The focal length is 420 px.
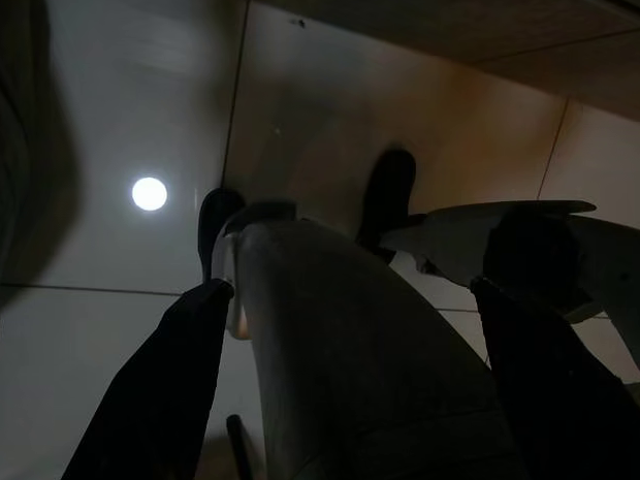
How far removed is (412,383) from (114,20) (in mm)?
524

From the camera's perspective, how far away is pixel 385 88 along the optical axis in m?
0.595

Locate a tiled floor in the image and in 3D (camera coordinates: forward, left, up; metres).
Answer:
[113,228], at (0.534, 0.262, 0.014)

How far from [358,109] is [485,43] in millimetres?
179

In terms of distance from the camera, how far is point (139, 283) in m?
0.565

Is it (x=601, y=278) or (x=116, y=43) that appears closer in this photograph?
(x=601, y=278)

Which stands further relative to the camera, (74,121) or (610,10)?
(74,121)

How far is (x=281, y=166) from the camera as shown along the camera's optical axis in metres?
0.580

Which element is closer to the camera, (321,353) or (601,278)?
(321,353)

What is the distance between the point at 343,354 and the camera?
127mm

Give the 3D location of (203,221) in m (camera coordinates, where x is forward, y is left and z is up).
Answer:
(0.552, 0.152, 0.024)

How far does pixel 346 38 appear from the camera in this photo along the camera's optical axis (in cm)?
55.9

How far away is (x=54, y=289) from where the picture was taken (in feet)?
1.742

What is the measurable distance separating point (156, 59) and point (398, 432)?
1.699ft

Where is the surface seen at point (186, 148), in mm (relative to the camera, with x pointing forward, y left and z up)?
(538, 171, 117)

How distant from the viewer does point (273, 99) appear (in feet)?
1.816

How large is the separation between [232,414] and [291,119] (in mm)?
453

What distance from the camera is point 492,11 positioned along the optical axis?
0.397 metres
